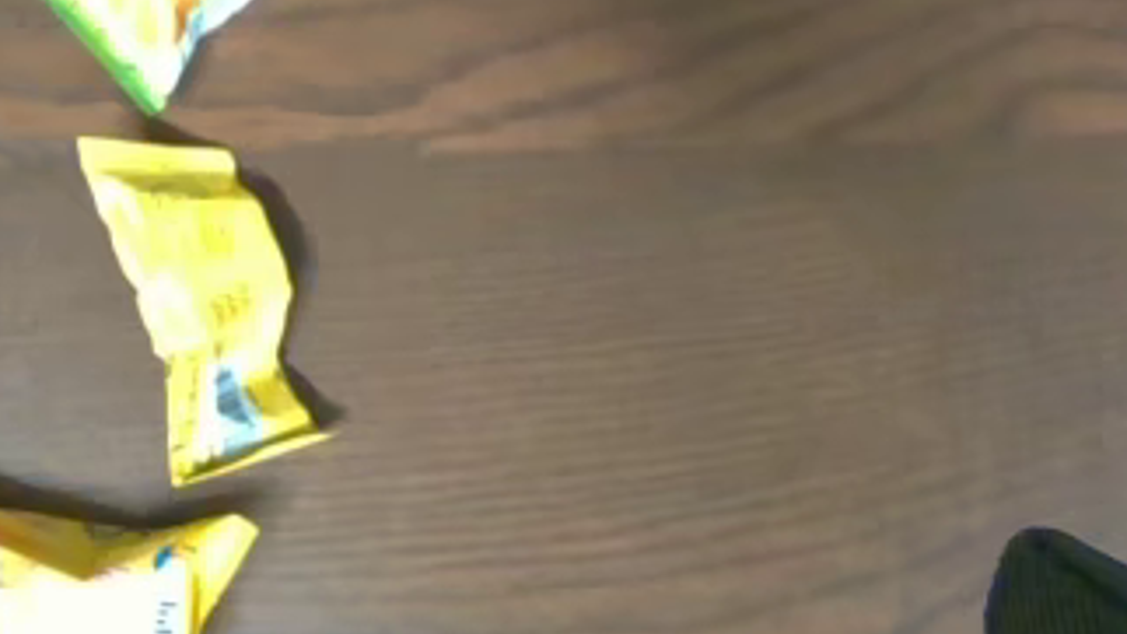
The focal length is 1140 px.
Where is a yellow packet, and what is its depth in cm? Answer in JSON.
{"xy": [194, 239], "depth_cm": 35.2}
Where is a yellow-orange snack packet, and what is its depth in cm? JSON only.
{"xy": [22, 625], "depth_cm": 32.6}
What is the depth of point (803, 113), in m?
0.416
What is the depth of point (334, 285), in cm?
38.6
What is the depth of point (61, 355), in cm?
37.2
